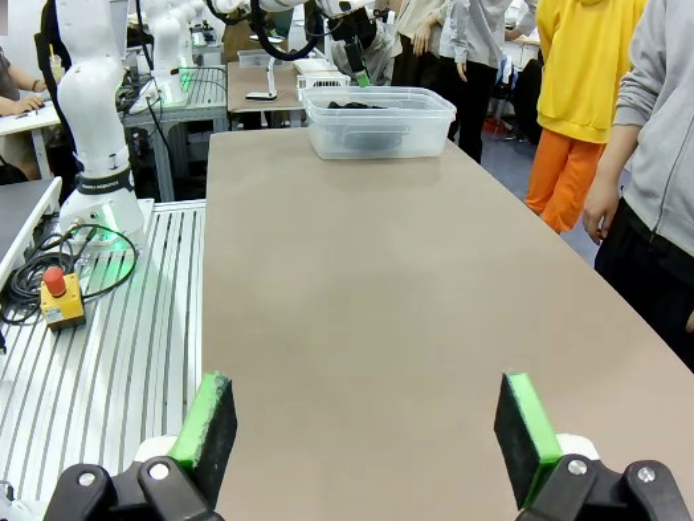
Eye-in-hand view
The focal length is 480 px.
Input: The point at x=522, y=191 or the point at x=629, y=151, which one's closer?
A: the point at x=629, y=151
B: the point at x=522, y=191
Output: A: the point at x=629, y=151
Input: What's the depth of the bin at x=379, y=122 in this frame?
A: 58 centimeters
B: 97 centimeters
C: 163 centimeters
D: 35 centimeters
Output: B: 97 centimeters
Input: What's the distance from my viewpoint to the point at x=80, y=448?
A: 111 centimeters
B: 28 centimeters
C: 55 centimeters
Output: C: 55 centimeters
